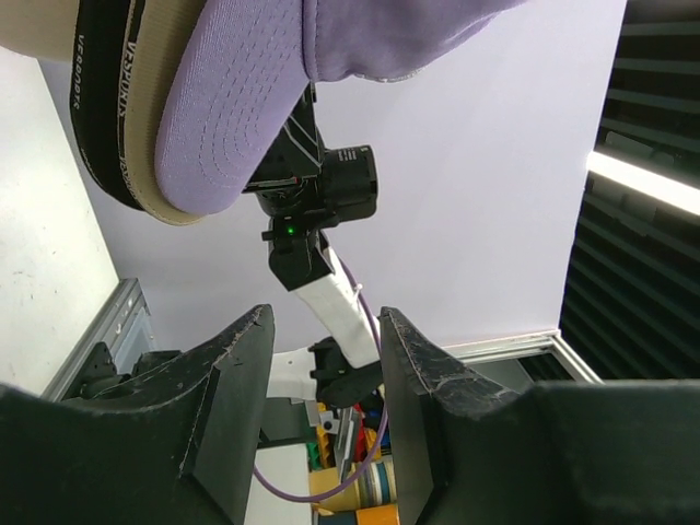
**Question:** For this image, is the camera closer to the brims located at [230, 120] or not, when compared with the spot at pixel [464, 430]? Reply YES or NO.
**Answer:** NO.

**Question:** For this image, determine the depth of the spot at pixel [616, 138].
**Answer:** 2.339 m.

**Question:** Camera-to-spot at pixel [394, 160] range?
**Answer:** 0.807 m.

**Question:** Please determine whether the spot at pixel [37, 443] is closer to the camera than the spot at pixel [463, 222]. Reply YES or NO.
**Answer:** YES.

